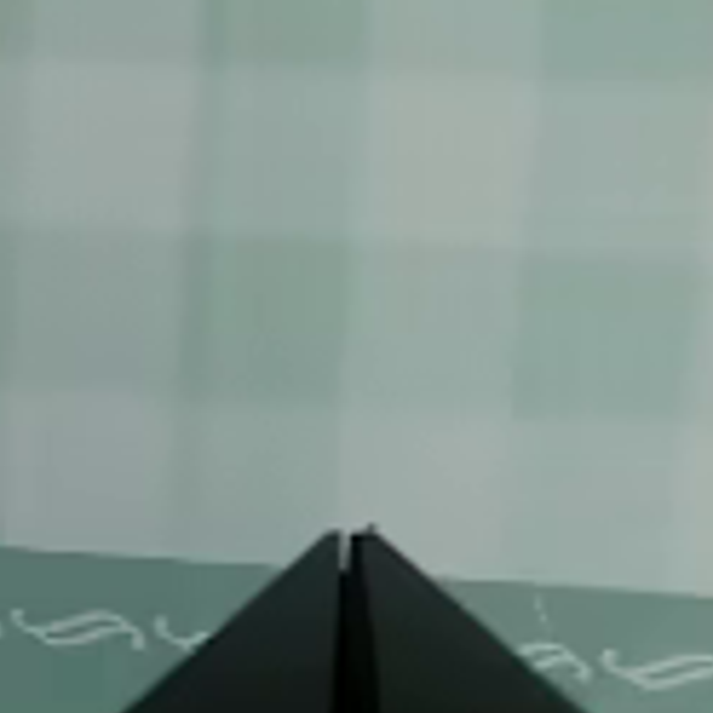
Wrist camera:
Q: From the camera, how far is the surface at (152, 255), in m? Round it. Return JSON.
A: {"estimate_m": 0.33}
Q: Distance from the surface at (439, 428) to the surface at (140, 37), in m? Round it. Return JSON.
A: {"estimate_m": 0.12}
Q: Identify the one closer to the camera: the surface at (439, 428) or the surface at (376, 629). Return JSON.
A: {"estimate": "surface at (376, 629)"}
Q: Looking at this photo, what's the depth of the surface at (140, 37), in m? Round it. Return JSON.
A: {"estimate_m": 0.33}
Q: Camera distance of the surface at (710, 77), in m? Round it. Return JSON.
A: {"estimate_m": 0.32}
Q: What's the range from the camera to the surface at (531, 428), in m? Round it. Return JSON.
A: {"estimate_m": 0.33}
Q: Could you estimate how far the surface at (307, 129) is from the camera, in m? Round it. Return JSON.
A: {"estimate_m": 0.33}
